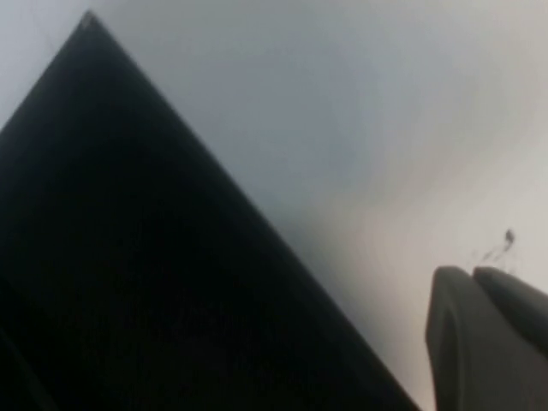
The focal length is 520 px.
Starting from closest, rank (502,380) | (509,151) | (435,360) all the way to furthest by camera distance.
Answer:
(502,380)
(435,360)
(509,151)

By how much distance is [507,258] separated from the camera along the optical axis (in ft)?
0.56

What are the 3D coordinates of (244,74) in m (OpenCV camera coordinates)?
(-0.010, -0.050, 0.181)

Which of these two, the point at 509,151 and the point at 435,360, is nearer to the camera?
the point at 435,360

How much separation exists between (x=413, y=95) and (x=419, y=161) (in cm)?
2.2

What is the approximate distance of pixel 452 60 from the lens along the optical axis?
6.83 inches

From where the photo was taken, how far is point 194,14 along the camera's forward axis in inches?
7.21

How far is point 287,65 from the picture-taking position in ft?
0.59

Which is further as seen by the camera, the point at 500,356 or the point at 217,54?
the point at 217,54

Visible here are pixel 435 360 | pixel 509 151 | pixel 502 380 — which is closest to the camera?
pixel 502 380

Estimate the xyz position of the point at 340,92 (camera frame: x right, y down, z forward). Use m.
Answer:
(0.023, -0.042, 0.178)

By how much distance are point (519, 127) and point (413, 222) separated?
0.05 meters

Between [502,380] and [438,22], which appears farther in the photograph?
[438,22]

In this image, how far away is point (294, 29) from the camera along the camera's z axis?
179 millimetres

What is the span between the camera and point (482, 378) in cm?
7.3

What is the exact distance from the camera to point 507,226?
171mm

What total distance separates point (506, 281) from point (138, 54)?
14.2cm

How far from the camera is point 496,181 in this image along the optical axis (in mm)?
172

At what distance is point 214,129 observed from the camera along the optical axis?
183mm

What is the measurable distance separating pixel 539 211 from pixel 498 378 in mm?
114

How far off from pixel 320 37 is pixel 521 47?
0.07m

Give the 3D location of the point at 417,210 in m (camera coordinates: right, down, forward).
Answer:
(0.049, -0.002, 0.175)

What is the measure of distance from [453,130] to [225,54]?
82 mm
